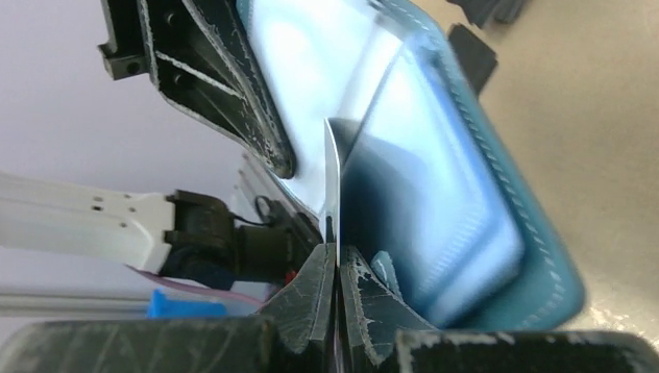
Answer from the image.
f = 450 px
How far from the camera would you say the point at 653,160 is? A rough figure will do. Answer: The camera is 20 centimeters from the point at 653,160.
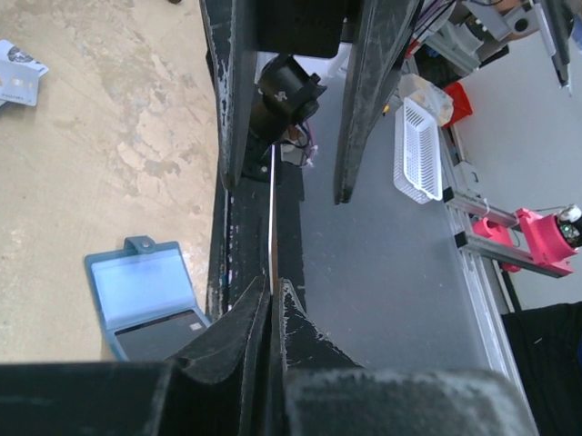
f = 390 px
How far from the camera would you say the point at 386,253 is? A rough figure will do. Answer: The camera is 67 centimeters from the point at 386,253.
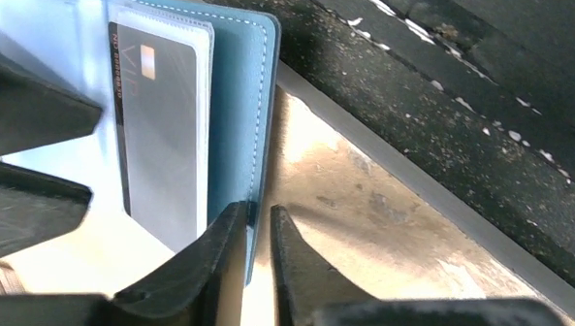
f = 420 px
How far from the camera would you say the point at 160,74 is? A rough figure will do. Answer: The camera is 14 centimeters from the point at 160,74.
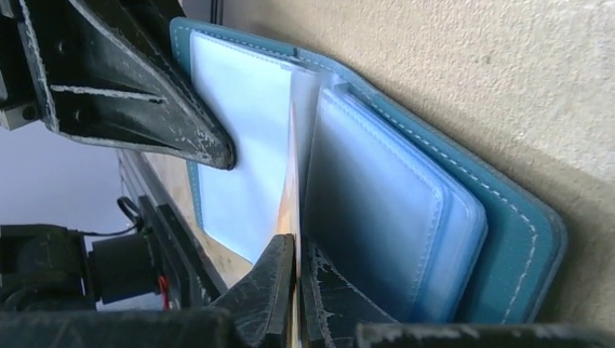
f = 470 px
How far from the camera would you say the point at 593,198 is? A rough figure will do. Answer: The camera is 8 centimeters from the point at 593,198.
